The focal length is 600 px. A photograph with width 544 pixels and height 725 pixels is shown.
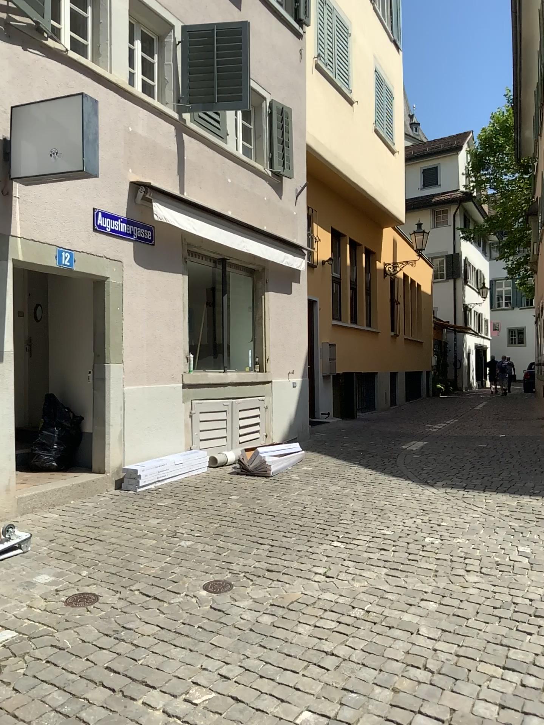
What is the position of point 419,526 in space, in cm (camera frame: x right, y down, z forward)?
(115, 131, 476)

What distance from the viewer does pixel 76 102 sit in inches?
182

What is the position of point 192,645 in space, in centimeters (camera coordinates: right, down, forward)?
(-38, 135, 286)

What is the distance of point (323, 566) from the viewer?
3900mm

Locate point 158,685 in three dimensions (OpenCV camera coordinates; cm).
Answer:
(-48, 136, 253)

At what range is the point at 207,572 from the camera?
379cm

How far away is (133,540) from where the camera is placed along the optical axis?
4402 mm

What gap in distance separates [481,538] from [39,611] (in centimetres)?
311

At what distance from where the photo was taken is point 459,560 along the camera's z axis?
4086 millimetres

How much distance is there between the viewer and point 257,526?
469 cm

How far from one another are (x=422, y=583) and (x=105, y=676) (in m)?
1.97

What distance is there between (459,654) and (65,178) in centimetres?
410

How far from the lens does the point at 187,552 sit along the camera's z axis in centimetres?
415

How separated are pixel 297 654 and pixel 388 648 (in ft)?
1.44

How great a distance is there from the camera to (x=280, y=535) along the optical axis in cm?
449

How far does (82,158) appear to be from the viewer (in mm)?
4598
